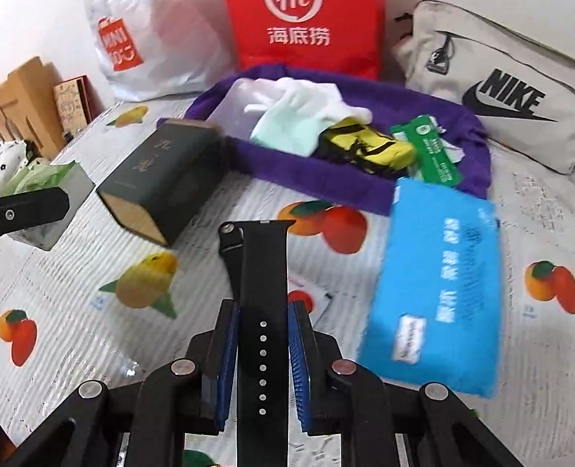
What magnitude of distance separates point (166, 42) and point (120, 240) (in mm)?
310

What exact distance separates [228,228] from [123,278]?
112mm

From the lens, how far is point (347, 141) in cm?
30.8

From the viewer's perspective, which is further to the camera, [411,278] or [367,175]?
[367,175]

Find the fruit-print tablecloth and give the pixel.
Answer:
(554, 390)

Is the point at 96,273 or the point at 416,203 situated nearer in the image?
the point at 416,203

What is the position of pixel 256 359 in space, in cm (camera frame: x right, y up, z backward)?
(-1.2, -5.0, -11.3)

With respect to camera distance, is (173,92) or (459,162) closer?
(459,162)

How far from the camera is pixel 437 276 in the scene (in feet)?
0.56

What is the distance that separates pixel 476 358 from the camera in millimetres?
137

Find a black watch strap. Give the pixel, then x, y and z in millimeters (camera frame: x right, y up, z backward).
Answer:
(262, 291), at (-10, -25, -128)

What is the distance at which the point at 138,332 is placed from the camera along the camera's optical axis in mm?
218

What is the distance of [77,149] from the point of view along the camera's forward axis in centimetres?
41.6

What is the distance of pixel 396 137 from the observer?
340mm

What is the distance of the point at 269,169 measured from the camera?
0.997ft

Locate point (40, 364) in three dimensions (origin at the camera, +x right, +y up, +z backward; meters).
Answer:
(-0.227, -0.125, -0.194)

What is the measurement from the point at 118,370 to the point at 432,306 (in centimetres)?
23.1

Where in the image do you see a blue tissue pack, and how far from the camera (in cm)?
[435,286], 16.6 cm

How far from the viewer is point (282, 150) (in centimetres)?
31.6

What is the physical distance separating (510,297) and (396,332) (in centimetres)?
14.8
